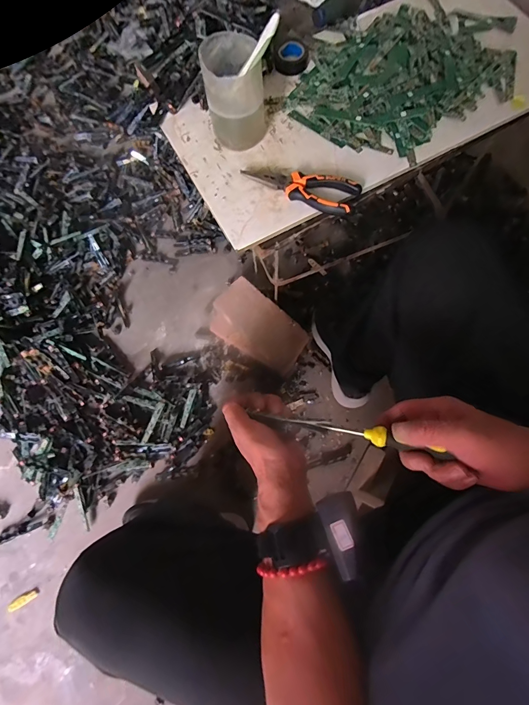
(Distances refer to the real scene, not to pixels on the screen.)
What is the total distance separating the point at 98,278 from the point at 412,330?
790 millimetres

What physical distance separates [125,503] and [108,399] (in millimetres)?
231

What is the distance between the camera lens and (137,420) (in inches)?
30.82

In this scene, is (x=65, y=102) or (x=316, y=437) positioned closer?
(x=316, y=437)

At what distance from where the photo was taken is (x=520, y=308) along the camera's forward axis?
0.405m

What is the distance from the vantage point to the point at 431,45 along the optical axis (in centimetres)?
49.5

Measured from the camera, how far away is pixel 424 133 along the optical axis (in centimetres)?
47.9

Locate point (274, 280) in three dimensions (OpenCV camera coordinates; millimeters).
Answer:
(22, -149, 729)

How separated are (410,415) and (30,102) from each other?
1359mm

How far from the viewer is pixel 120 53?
1101 millimetres

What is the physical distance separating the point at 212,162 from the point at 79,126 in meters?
0.797

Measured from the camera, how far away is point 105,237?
0.907m

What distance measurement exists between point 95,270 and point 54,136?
1.520 ft

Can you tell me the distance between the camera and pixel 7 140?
39.66 inches

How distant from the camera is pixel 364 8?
0.566m

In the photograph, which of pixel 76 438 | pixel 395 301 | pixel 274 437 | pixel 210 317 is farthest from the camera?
pixel 210 317

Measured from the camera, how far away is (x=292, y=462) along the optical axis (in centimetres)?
35.7

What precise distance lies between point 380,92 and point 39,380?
0.857 metres

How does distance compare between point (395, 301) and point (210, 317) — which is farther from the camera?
point (210, 317)

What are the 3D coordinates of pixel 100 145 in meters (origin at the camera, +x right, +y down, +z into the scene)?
(-0.475, -0.600, 1.017)

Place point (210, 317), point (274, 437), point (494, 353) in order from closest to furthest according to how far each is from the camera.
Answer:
point (274, 437) → point (494, 353) → point (210, 317)

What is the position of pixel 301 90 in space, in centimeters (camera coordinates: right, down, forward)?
(5.5, -38.3, 51.3)

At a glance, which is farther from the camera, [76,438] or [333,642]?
[76,438]
